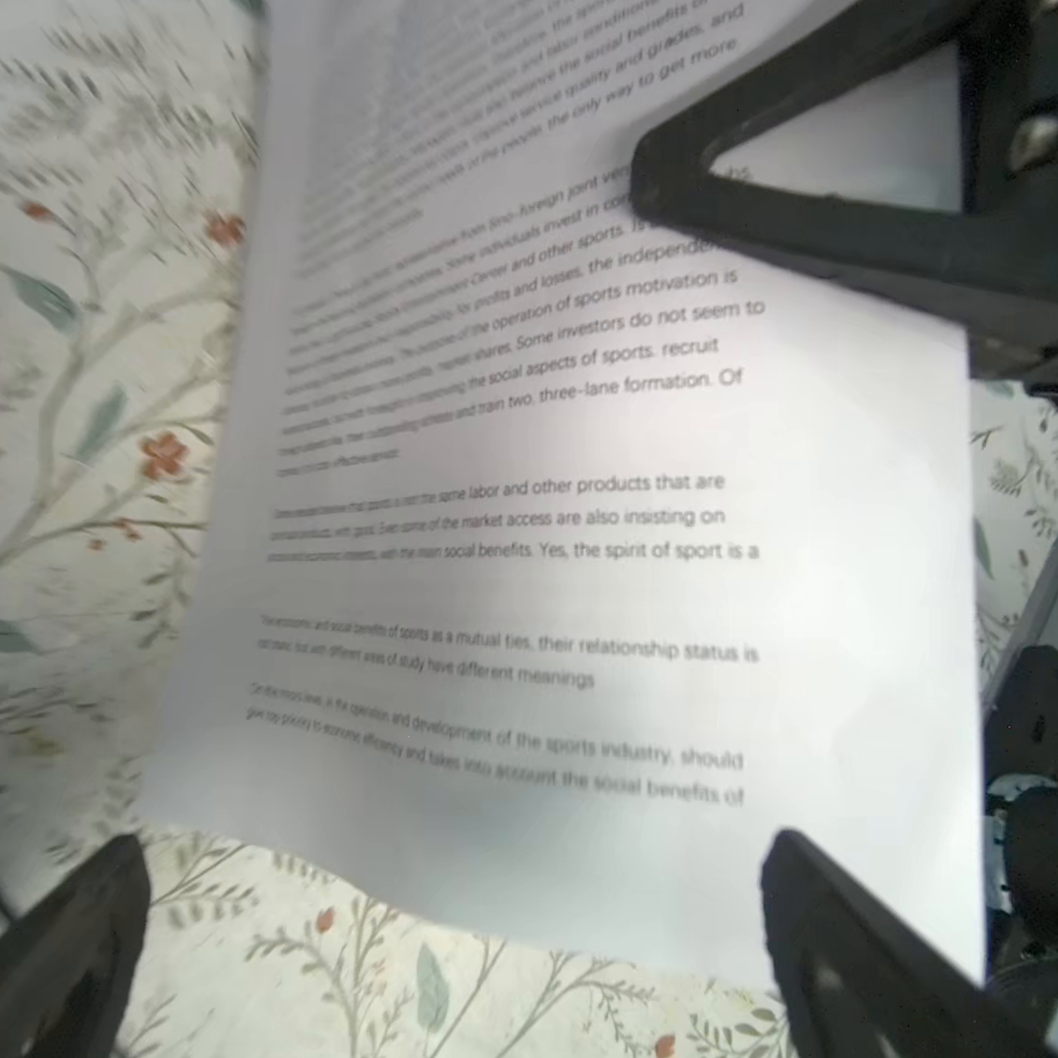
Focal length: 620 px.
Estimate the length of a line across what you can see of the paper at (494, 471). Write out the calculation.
Actual span ≈ 20.3 cm
Endpoints: (218, 471), (967, 471)
Apparent span = 967 − 218 = 749 px
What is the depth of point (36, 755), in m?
0.183
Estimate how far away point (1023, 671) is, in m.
0.305
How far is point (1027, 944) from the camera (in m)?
0.260
